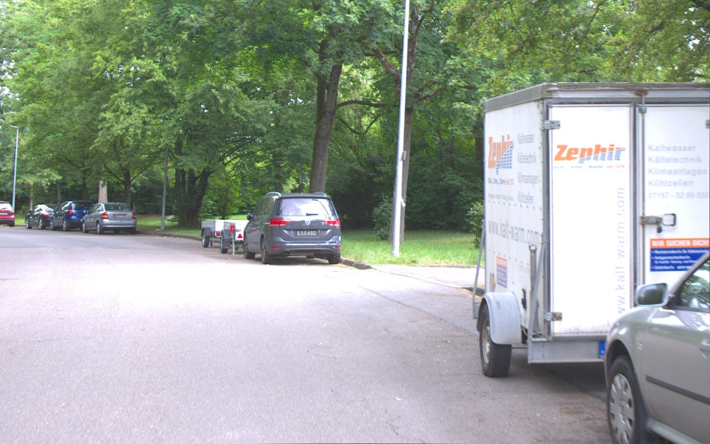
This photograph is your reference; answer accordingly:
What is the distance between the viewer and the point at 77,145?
2513 inches

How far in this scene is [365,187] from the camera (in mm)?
61949

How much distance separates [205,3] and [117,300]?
20545mm

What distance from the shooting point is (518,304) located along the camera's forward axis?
10476 mm

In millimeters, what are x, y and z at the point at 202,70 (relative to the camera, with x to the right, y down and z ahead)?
(-5495, -5343, 46221)

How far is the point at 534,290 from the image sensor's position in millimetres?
10295

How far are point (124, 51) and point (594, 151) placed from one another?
4757cm

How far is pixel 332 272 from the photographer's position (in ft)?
78.8

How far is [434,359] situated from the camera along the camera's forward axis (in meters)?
11.8

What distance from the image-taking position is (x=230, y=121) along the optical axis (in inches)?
2037

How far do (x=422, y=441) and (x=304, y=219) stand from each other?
20.4m

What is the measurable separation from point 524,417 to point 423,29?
84.5 feet

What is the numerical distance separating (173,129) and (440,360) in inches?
1697

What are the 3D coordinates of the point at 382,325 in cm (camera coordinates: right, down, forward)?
(35, 123, 1454)

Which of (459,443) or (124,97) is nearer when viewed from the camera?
(459,443)

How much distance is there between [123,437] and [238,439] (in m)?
0.72

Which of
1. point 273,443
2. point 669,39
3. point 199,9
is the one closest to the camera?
point 273,443

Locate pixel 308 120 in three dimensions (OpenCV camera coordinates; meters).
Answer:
(-1.88, -4.07, 53.73)

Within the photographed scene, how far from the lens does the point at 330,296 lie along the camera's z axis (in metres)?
18.2

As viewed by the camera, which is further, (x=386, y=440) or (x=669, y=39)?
(x=669, y=39)

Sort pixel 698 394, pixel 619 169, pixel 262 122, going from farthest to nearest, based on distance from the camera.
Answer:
pixel 262 122, pixel 619 169, pixel 698 394

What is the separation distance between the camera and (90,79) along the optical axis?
188 ft
